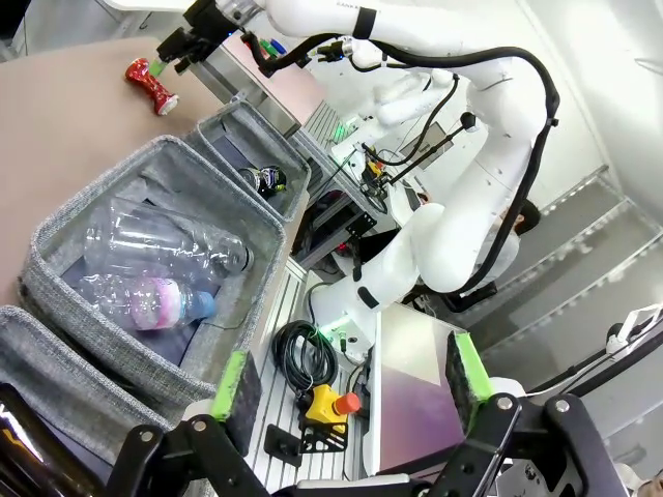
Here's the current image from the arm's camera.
Not the pixel distance, the real one: how far is the red can seen at (150, 87) from the spot at (115, 340)?
[A] 53cm
[B] 28cm
[C] 99cm
A

I need to know: is the red can seen at (150, 87) over 30cm from the camera?
[A] Yes
[B] No
A

What's the depth of the spot at (556, 57) in this frame?
[A] 278cm
[B] 477cm
[C] 162cm
[D] 95cm
A

